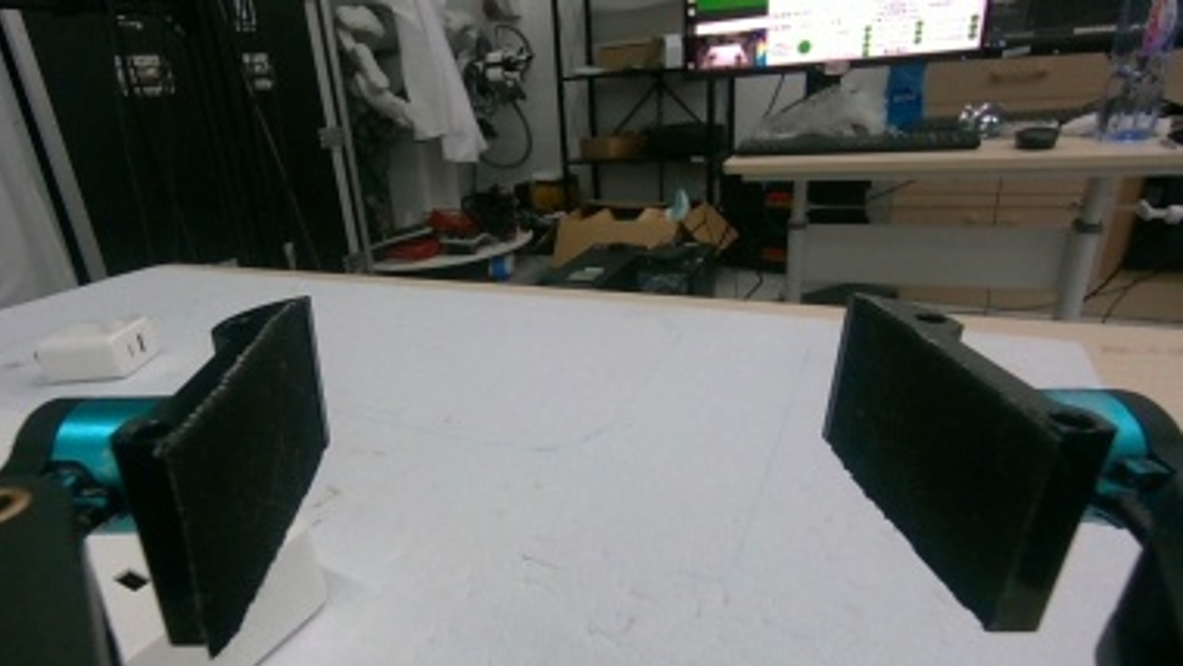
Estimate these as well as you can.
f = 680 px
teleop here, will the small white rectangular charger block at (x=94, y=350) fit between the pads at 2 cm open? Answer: no
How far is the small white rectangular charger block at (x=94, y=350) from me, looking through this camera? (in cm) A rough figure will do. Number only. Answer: 41
